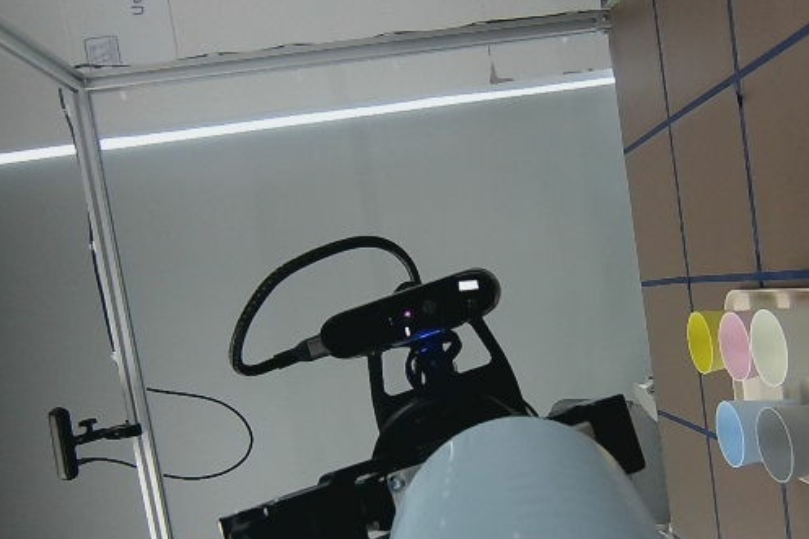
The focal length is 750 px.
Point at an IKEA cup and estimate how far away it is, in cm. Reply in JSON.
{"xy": [804, 440], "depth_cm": 72.4}
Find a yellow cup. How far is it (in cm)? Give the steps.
Pixel: (704, 323)
Edge pixels: (705, 311), (705, 373)
Size in pixels = 373 − 311 = 62 px
Actual size ≈ 7.8 cm
Depth = focal length × actual size ÷ size in pixels = 750 × 7.8 ÷ 62 = 94.4 cm
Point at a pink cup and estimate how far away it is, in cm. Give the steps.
Pixel: (733, 334)
Edge pixels: (734, 311), (738, 379)
Size in pixels = √((738 − 734)² + (379 − 311)²) = 68 px
Actual size ≈ 7.7 cm
Depth = focal length × actual size ÷ size in pixels = 750 × 7.7 ÷ 68 = 84.9 cm
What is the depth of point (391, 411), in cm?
32.4
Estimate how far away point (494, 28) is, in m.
1.386
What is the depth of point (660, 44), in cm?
111.3
